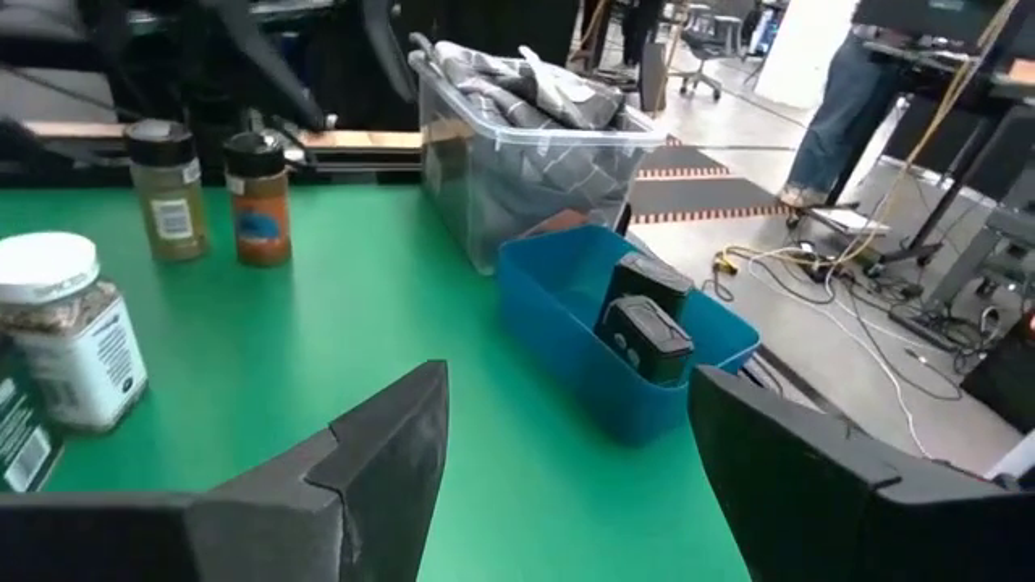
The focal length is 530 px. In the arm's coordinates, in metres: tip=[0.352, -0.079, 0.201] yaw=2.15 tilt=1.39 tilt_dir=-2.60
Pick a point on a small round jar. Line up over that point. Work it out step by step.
Small round jar: pixel (67, 324)
Going straight down, the gripper lands: below the picture
Gap right in the picture ≈ -0.219 m
Gap up in the picture ≈ 0.127 m
Picture right, in the arm's axes = (cos(yaw), sin(yaw)) = (cos(2.15), sin(2.15)) = (-0.547, 0.837)
Picture up, in the arm's axes = (-sin(yaw), cos(yaw)) = (-0.837, -0.547)
Move = gap right * picture right + gap up * picture up = -0.219 * (-0.547, 0.837) + 0.127 * (-0.837, -0.547) = (0.013, -0.253) m
Goal = tip + move = (0.352, -0.079) + (0.013, -0.253) = (0.365, -0.332) m
Length of the move = sqrt(0.013^2 + (-0.253)^2) = 0.253 m
Lined up before moving (within 0.02 m)? 0.253 >= 0.02, so no
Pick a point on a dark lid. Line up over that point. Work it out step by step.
Dark lid: pixel (253, 152)
Going straight down, the gripper lands: below the picture
Gap right in the picture ≈ -0.209 m
Gap up in the picture ≈ 0.316 m
Picture right, in the arm's axes = (cos(yaw), sin(yaw)) = (cos(2.15), sin(2.15)) = (-0.547, 0.837)
Picture up, in the arm's axes = (-sin(yaw), cos(yaw)) = (-0.837, -0.547)
Move = gap right * picture right + gap up * picture up = -0.209 * (-0.547, 0.837) + 0.316 * (-0.837, -0.547) = (-0.150, -0.348) m
Goal = tip + move = (0.352, -0.079) + (-0.150, -0.348) = (0.202, -0.427) m
Length of the move = sqrt((-0.150)^2 + (-0.348)^2) = 0.379 m
Lined up before moving (within 0.02 m)? 0.379 >= 0.02, so no
